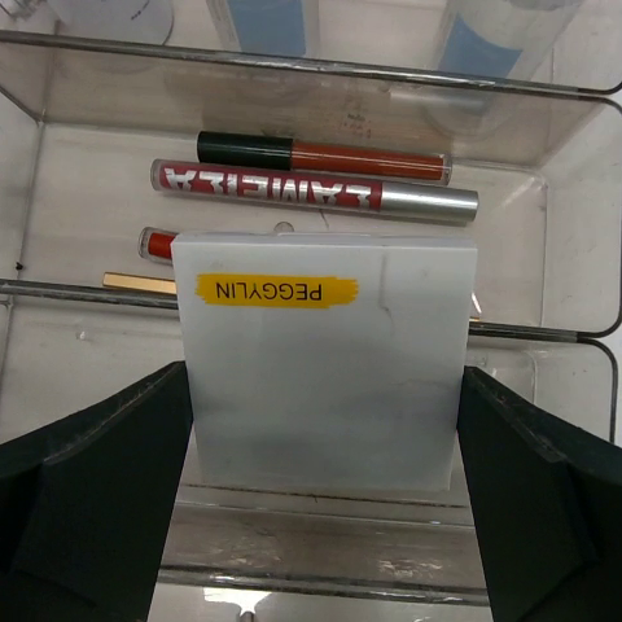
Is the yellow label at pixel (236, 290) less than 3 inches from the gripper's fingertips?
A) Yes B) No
A

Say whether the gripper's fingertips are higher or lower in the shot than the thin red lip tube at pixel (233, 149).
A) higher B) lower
B

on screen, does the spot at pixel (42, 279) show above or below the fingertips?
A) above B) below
A

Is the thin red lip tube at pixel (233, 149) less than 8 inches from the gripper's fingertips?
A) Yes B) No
A

